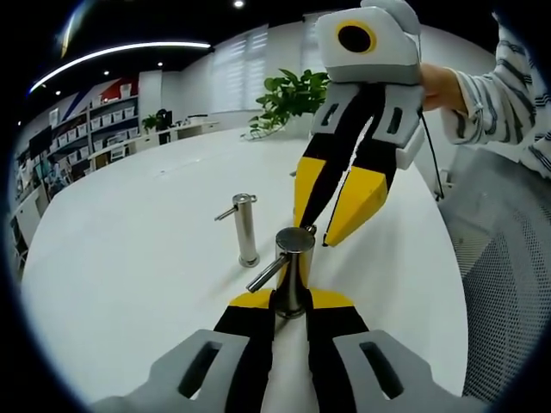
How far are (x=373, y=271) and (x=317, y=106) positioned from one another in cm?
79.2

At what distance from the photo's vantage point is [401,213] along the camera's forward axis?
245mm

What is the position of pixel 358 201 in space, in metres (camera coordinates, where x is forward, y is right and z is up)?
(0.089, 0.036, 0.005)

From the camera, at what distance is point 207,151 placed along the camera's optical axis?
55.7cm

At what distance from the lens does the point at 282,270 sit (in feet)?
0.299

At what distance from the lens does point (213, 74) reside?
295.9cm

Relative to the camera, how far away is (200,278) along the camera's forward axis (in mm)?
134

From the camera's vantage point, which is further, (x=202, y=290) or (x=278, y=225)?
(x=278, y=225)

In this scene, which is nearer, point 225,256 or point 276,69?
point 225,256

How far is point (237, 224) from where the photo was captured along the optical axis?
0.131 meters

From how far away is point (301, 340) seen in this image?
3.80 inches

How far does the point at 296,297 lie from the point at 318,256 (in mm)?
68

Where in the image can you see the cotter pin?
[262,276]

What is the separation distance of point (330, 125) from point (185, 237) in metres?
0.180

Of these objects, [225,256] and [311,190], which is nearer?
[311,190]

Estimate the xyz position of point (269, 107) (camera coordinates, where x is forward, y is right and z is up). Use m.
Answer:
(0.785, -0.090, 0.500)

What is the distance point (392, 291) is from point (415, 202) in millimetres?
233

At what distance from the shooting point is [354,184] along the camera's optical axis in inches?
3.66
